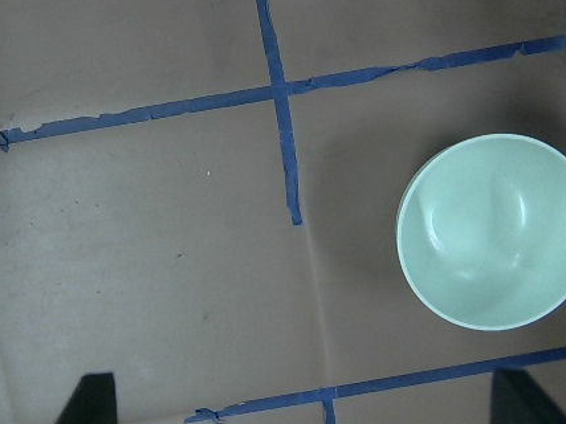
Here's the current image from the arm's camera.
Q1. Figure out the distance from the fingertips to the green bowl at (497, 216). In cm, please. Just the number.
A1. 34.4

